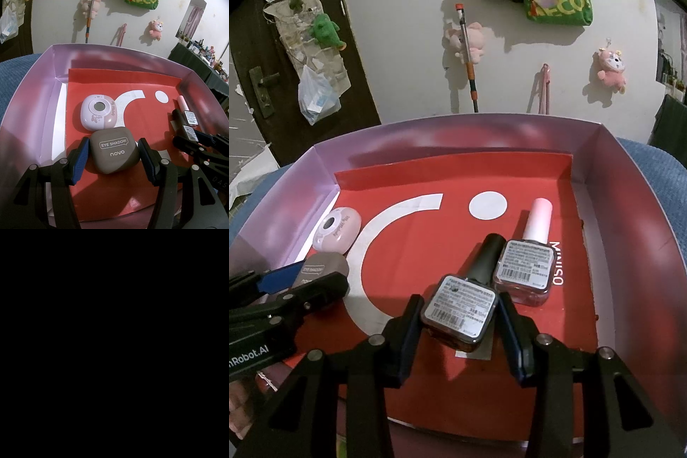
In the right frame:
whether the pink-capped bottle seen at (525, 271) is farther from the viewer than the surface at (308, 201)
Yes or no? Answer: no
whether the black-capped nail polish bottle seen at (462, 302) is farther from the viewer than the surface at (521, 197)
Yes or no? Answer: no
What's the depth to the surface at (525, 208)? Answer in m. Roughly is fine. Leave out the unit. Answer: 0.17
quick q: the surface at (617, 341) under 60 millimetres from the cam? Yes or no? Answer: no
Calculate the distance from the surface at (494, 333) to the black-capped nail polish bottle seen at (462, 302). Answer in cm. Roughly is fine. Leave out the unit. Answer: 3
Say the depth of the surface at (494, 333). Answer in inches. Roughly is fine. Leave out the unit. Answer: 5
